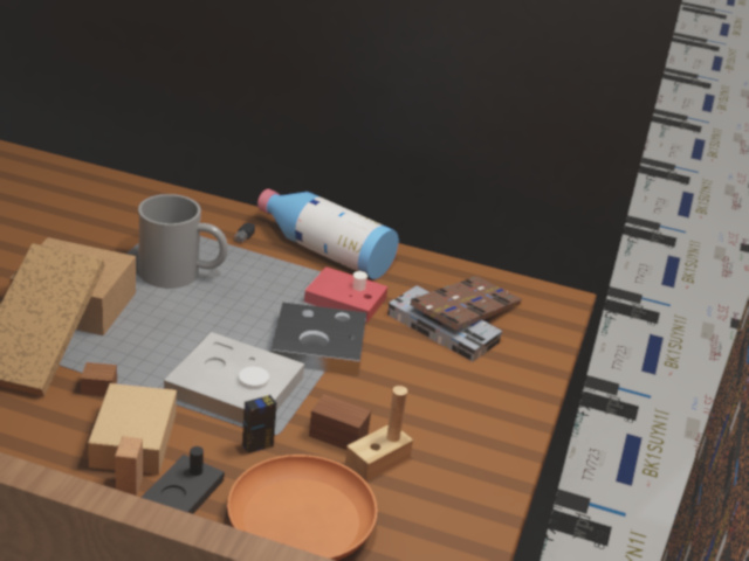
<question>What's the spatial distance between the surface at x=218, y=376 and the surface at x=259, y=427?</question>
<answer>10.2 cm</answer>
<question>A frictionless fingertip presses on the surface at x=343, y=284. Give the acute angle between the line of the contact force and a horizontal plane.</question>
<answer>90°</answer>
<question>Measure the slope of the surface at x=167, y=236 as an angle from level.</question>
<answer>90°</answer>
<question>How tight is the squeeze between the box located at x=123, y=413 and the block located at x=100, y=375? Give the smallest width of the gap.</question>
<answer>1.7 cm</answer>
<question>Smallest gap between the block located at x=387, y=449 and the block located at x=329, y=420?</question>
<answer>0.6 cm</answer>
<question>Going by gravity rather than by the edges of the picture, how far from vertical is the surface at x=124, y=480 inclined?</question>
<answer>0°</answer>
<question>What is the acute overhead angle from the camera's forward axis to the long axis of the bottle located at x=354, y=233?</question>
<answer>58°</answer>
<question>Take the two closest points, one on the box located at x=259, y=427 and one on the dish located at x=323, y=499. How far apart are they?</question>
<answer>3.5 cm</answer>
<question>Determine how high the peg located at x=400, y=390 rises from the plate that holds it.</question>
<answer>6.0 cm</answer>
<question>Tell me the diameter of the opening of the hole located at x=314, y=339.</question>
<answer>3.3 cm</answer>
